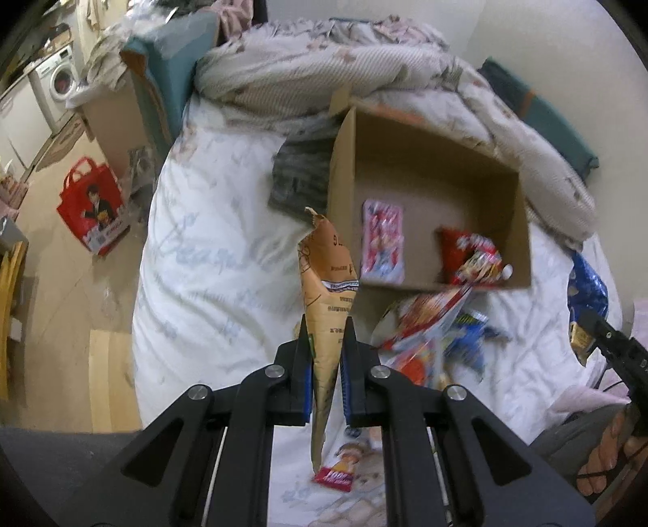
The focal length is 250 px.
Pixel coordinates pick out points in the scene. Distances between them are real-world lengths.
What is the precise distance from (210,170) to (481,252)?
42.9 centimetres

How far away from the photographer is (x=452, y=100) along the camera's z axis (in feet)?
1.648

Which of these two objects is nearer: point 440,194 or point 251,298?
point 251,298

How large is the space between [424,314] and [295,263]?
16.3 centimetres

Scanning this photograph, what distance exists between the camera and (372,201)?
326mm

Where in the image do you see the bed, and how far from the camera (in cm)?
(211, 260), 28.7 cm

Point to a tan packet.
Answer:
(329, 308)

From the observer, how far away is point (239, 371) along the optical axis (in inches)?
9.26

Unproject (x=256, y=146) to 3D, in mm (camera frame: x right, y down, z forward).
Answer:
(-122, -202, 399)

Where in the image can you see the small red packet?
(333, 478)

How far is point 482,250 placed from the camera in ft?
0.983

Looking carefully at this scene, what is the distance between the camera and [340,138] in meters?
0.263

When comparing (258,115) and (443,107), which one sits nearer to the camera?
(258,115)

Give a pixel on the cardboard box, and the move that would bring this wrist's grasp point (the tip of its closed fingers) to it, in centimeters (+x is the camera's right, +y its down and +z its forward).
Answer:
(425,162), offset (14.4, -17.4, 18.8)

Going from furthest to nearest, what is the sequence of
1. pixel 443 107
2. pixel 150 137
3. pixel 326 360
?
pixel 443 107 > pixel 150 137 > pixel 326 360

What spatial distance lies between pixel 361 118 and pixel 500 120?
0.487 metres

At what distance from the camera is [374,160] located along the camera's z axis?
0.330 meters

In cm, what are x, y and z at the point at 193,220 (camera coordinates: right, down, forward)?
(-18.4, -5.5, 31.0)

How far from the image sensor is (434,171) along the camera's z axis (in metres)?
0.335

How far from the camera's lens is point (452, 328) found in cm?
25.2

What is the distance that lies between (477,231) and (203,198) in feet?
1.438
